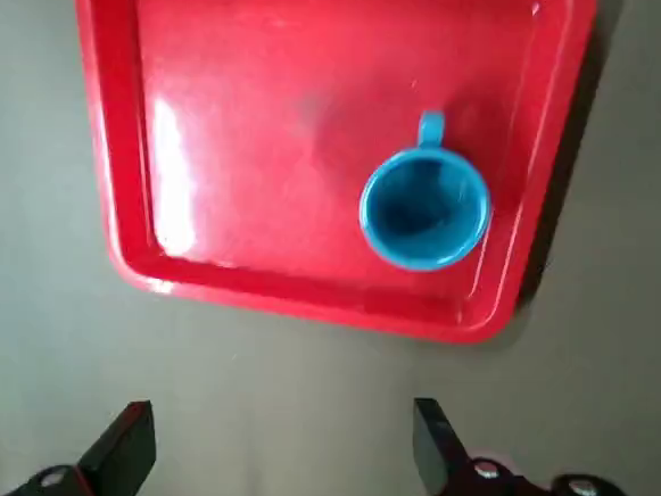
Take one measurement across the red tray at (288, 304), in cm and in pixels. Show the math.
Actual span ≈ 35.5 cm
Edge pixels: (96, 158), (575, 158)
Span in the image = 575 − 96 = 479 px
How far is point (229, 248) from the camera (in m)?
0.385
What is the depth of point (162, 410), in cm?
48.1
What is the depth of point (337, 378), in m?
0.414
